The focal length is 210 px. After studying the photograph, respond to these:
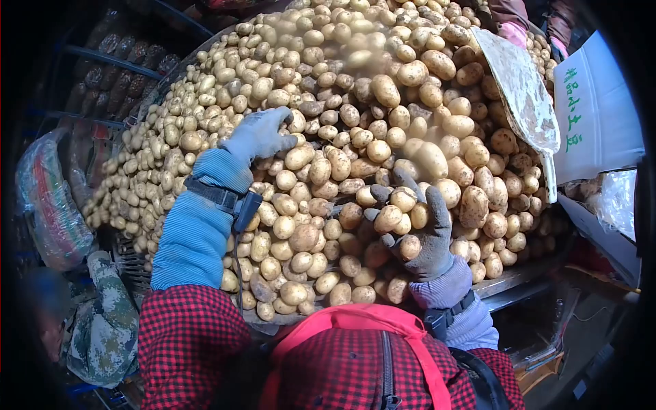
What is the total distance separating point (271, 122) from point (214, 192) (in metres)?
0.147

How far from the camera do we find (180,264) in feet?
0.734

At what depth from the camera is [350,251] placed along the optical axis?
1.338 feet

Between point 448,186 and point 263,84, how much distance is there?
416 mm

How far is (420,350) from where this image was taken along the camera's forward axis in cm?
15.7

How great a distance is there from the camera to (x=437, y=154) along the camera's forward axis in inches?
11.84

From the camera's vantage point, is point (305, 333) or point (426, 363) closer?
point (426, 363)

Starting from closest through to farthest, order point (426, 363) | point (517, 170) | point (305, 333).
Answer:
1. point (426, 363)
2. point (305, 333)
3. point (517, 170)

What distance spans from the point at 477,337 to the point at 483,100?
441mm

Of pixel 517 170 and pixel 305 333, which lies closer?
pixel 305 333

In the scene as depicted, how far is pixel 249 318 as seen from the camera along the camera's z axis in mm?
436

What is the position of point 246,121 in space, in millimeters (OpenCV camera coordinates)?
(-146, -150, 315)

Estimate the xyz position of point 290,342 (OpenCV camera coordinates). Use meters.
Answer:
(-0.044, 0.141, 0.186)

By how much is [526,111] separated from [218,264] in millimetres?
622

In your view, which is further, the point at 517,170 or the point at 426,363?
the point at 517,170

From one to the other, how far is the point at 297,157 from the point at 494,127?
39.2 cm

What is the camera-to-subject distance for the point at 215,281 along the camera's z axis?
25.6 cm

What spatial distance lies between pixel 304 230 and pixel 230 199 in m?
0.152

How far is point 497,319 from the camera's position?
0.499 m

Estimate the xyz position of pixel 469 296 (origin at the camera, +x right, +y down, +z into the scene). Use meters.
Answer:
(0.234, 0.149, 0.278)

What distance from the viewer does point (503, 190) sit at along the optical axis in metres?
0.278

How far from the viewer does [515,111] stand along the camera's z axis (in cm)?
25.5

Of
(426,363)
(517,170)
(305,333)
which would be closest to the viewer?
(426,363)
